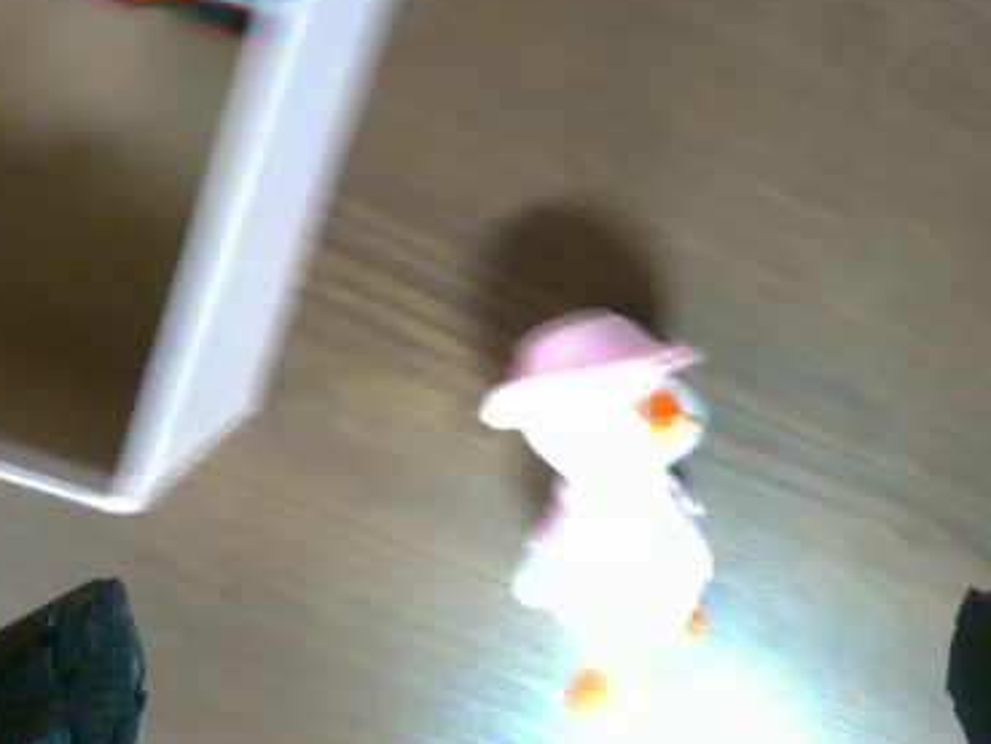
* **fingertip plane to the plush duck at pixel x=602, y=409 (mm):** 149
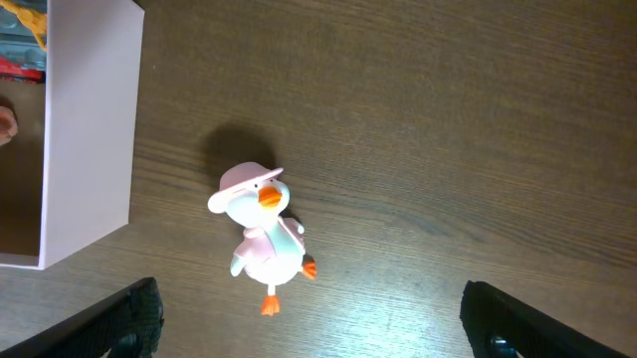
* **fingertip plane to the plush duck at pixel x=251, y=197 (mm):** 145
